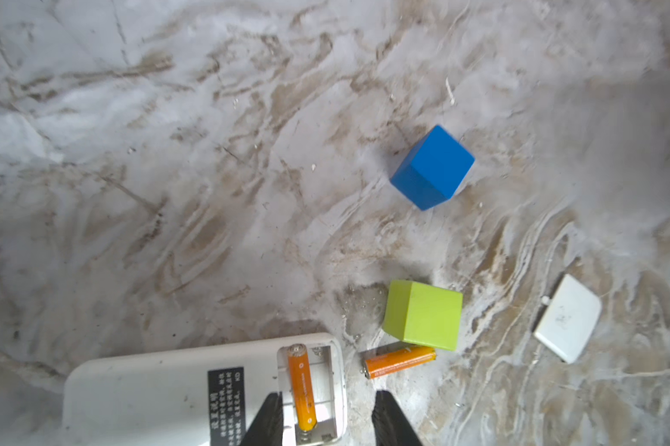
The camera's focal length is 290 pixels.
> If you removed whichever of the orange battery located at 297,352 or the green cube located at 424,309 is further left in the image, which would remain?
the green cube
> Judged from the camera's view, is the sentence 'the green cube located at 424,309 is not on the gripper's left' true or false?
true
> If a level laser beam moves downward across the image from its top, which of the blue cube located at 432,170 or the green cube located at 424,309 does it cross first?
the blue cube
